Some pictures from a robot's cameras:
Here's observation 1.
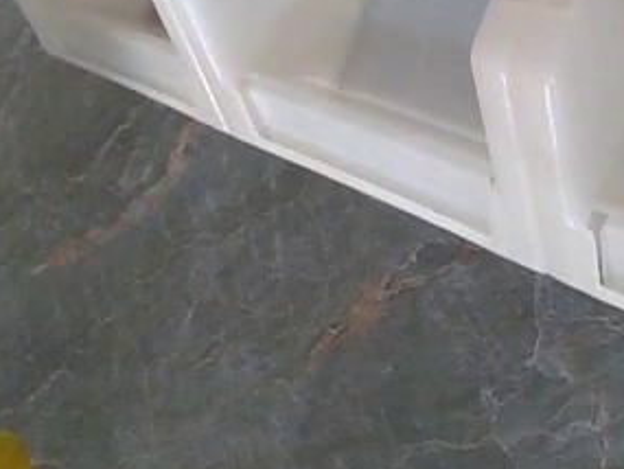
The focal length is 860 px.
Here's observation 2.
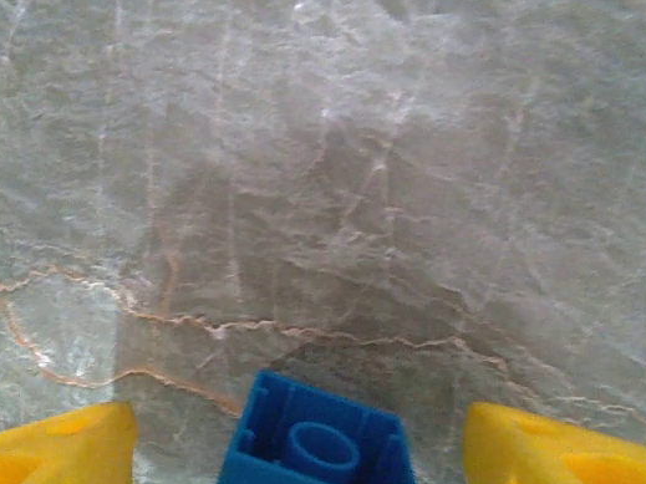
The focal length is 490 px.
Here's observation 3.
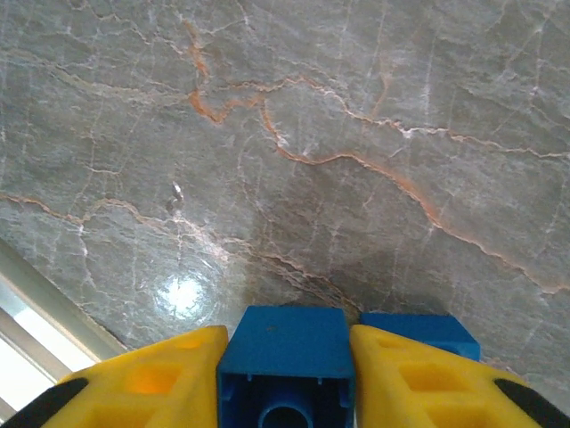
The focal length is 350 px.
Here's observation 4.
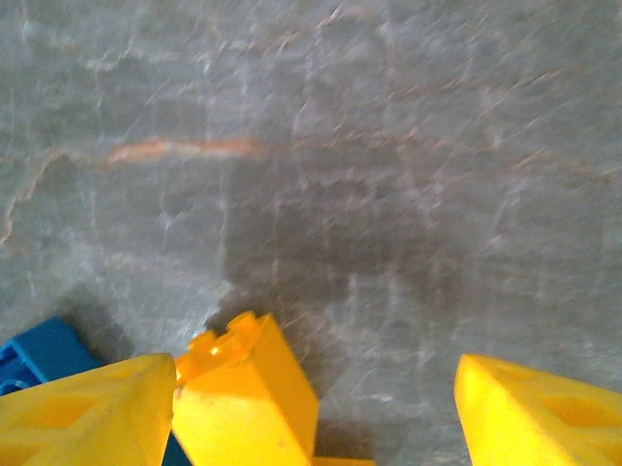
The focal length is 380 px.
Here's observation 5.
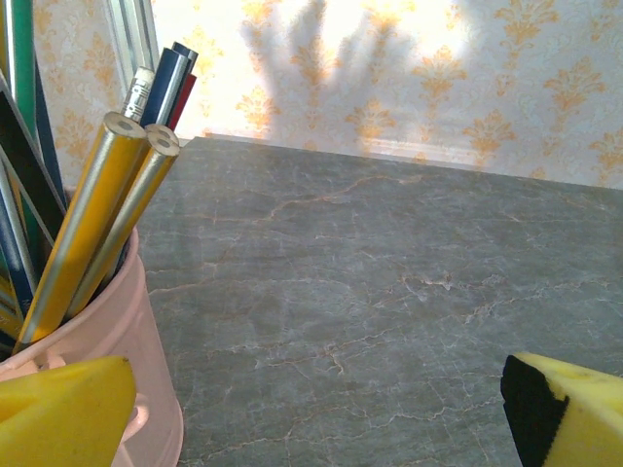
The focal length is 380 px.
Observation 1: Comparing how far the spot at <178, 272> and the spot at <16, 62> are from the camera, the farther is the spot at <16, 62>.
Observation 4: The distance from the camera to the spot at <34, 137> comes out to 0.132 m.
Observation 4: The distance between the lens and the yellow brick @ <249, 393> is 0.106 m.
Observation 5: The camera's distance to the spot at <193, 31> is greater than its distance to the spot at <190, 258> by 0.157 m.
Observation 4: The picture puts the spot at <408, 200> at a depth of 0.124 m.
